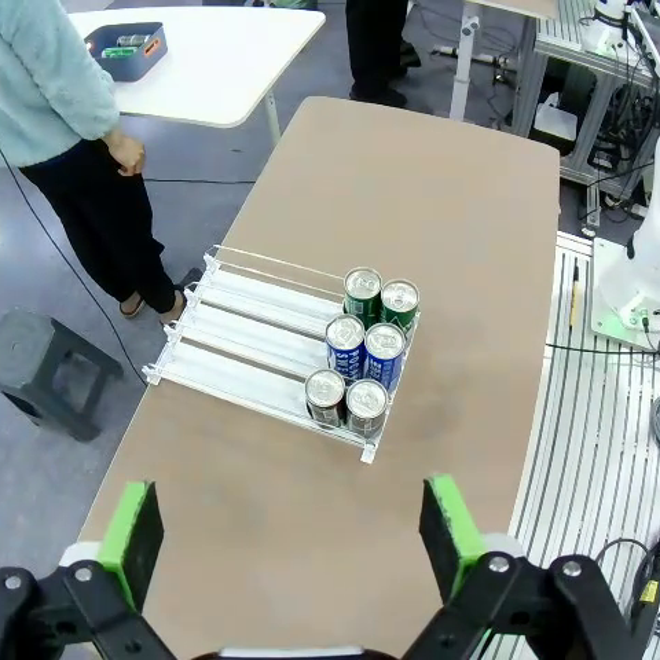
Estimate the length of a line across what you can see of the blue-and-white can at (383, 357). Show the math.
Real size ≈ 4.3 cm
Endpoints: (367, 357), (402, 357)
Apparent size = 402 − 367 = 35 px
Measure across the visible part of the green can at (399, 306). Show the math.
Real size ≈ 4.8 cm
Endpoints: (382, 306), (417, 307)
Apparent size = √((417 − 382)² + (307 − 306)²) = 35 px
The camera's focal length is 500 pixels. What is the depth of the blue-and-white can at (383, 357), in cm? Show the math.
Depth = focal length × real size ÷ apparent size = 500 × 4.3 ÷ 35 = 61.4 cm
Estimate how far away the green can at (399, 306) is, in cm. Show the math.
Depth = focal length × real size ÷ apparent size = 500 × 4.8 ÷ 35 = 68.6 cm
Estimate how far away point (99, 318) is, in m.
1.961
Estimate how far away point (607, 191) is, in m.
1.828
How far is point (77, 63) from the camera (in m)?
0.826
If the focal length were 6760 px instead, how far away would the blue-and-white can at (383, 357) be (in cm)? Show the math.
Depth = focal length × real size ÷ apparent size = 6760 × 4.3 ÷ 35 = 830.5 cm
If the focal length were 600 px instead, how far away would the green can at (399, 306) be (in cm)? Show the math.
Depth = focal length × real size ÷ apparent size = 600 × 4.8 ÷ 35 = 82.3 cm
